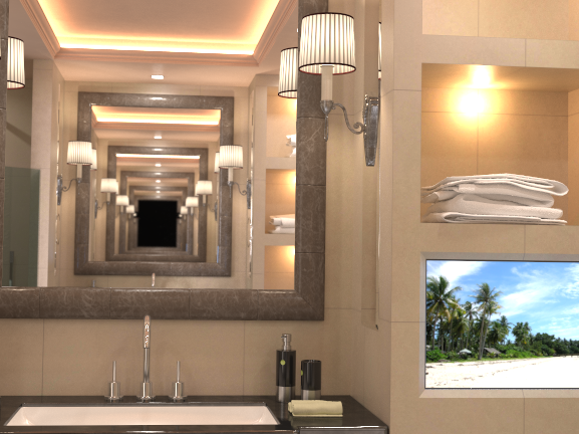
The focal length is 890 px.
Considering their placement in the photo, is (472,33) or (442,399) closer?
(442,399)

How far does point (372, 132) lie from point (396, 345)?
645 millimetres

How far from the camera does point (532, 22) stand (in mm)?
2935

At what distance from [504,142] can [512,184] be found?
422mm

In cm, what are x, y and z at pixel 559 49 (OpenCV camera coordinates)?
(76, -47, 255)

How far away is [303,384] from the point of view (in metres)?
2.71

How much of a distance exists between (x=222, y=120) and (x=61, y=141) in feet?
1.70

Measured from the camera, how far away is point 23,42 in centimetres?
279

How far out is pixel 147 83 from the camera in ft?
9.34

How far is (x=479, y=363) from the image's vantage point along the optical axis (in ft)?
8.23

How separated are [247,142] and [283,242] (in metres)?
0.35

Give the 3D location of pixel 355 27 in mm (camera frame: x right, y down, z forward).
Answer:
(219, -629, 2967)

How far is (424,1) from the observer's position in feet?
9.47

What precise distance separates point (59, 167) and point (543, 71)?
150cm

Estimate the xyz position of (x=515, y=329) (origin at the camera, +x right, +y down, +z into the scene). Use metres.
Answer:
(0.63, 0.31, 2.53)

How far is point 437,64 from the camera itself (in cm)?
251

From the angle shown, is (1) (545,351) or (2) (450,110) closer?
(1) (545,351)

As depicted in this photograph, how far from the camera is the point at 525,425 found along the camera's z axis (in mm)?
2503

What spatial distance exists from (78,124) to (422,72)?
3.56 ft

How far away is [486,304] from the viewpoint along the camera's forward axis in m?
2.52

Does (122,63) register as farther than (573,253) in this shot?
Yes
